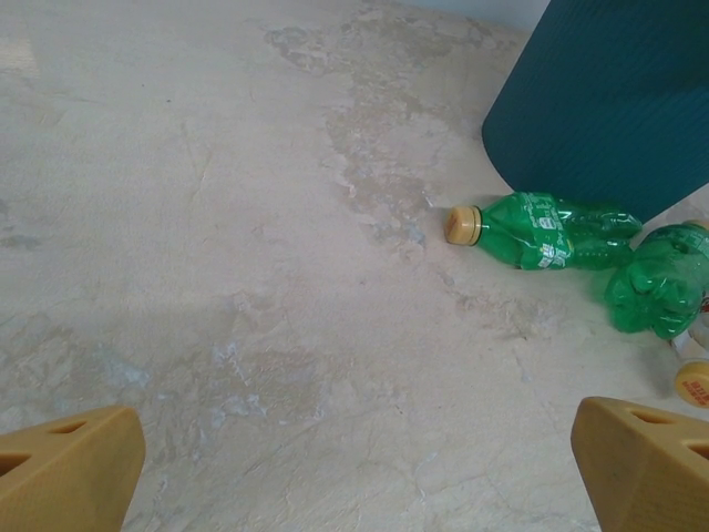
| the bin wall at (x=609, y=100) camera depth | 32.5 centimeters. |
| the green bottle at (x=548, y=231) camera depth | 33.9 centimeters. |
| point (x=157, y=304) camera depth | 25.1 centimeters. |
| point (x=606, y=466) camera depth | 7.9 centimeters. |
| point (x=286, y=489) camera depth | 21.7 centimeters. |
